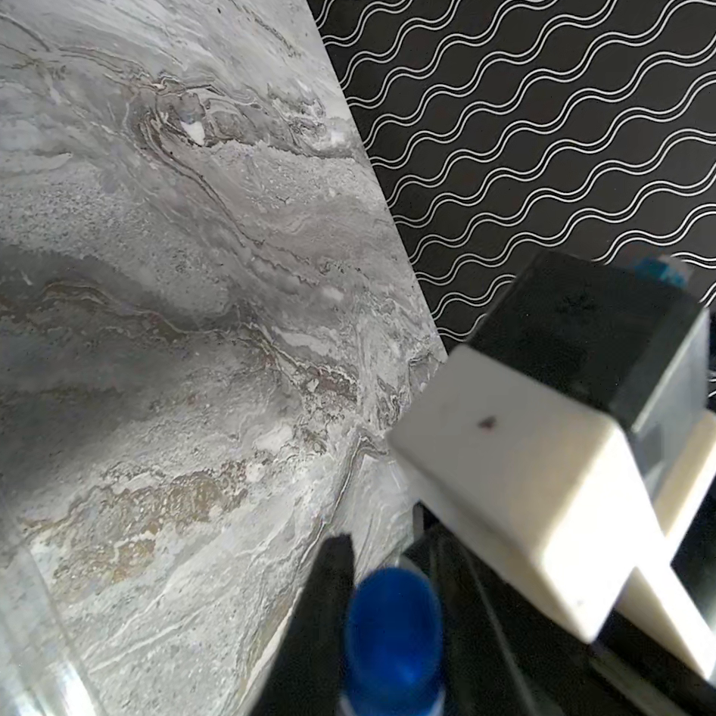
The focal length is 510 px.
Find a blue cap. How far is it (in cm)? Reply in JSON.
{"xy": [391, 627], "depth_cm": 7.0}
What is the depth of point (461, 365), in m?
0.09
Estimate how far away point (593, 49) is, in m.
0.57
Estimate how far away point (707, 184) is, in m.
0.56
